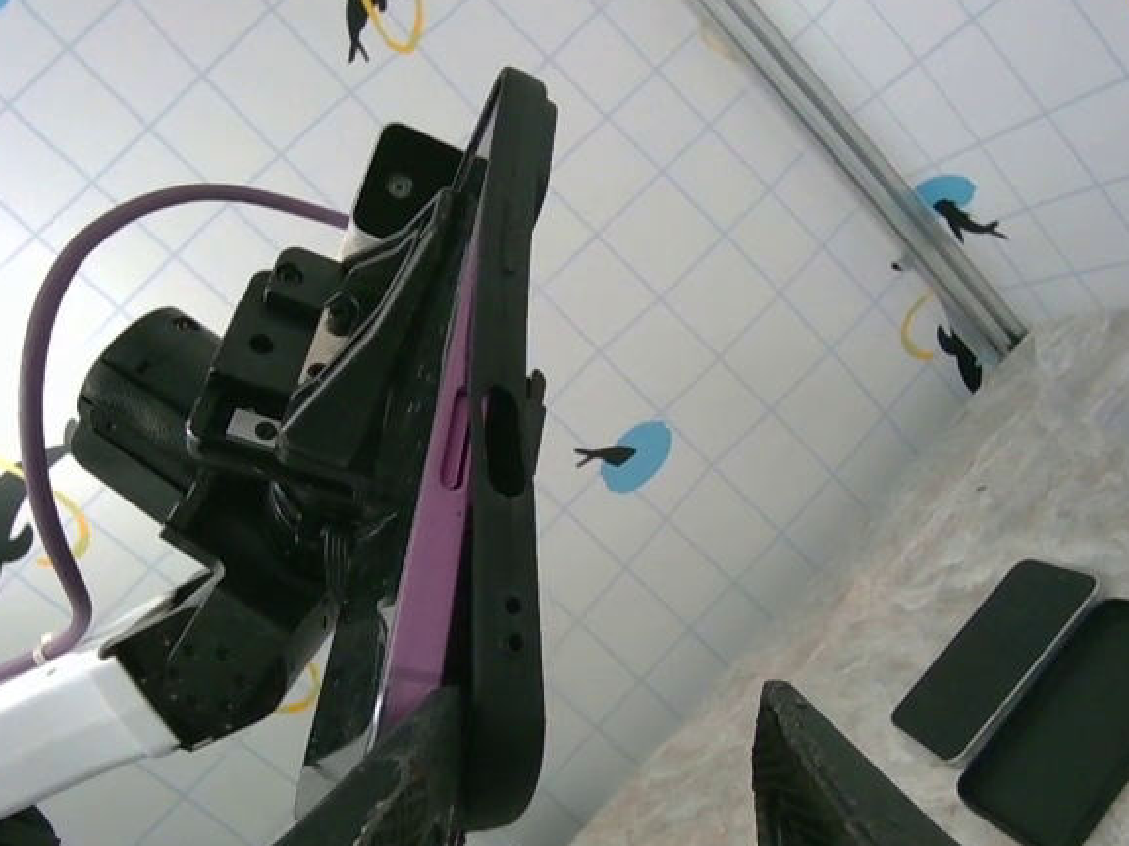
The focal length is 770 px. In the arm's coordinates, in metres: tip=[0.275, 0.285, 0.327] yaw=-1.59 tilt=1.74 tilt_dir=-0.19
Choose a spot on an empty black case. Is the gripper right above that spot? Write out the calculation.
Empty black case: at (1098, 727)
Where the gripper would land: below the picture
Gap right in the picture ≈ 0.060 m
Gap up in the picture ≈ 0.273 m
Picture right, in the arm's axes = (cos(yaw), sin(yaw)) = (cos(-1.59), sin(-1.59)) = (-0.019, -1.000)
Picture up, in the arm's axes = (-sin(yaw), cos(yaw)) = (1.000, -0.019)
Move = gap right × picture right + gap up × picture up = 0.060 × (-0.019, -1.000) + 0.273 × (1.000, -0.019) = (0.272, -0.065) m
Target = tip + move = (0.275, 0.285) + (0.272, -0.065) = (0.547, 0.220) m
Distance to move = √(0.272² + (-0.065)²) = 0.280 m
Lined up (within 0.02 m)? 0.280 ≥ 0.02, so no
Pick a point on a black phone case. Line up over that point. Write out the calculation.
Black phone case: at (513, 326)
Where the gripper would land: below the picture
Gap right in the picture ≈ 0.020 m
Gap up in the picture ≈ 0.044 m
Picture right, in the arm's axes = (cos(yaw), sin(yaw)) = (cos(-1.59), sin(-1.59)) = (-0.019, -1.000)
Picture up, in the arm's axes = (-sin(yaw), cos(yaw)) = (1.000, -0.019)
Move = gap right × picture right + gap up × picture up = 0.020 × (-0.019, -1.000) + 0.044 × (1.000, -0.019) = (0.044, -0.021) m
Target = tip + move = (0.275, 0.285) + (0.044, -0.021) = (0.319, 0.264) m
Distance to move = √(0.044² + (-0.021)²) = 0.049 m
Lined up to begin with (within 0.02 m)? 0.049 ≥ 0.02, so no
